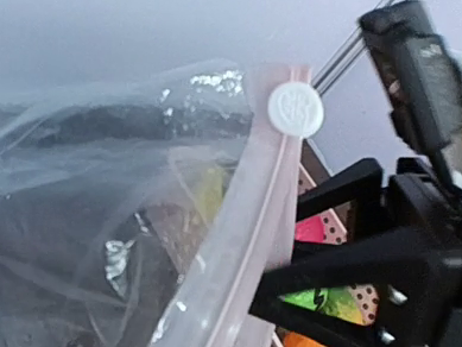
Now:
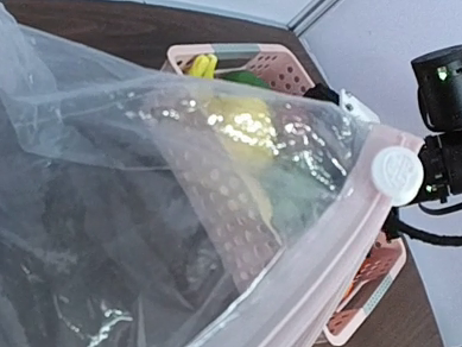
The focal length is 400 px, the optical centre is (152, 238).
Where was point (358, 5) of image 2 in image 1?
[350, 88]
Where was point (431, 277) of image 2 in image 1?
out of view
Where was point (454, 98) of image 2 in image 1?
moved
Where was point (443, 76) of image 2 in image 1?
moved
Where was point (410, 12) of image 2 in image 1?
hidden
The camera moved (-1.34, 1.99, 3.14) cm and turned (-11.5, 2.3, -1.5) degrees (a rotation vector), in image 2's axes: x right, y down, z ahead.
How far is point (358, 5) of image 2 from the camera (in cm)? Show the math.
Same point in image 1: (350, 88)
Lens distortion: too large to triangulate
Depth by eye ≈ 58.9 cm
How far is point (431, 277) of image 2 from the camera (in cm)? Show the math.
Same point in image 1: out of view, so can't triangulate
Depth by eye ≈ 60.8 cm
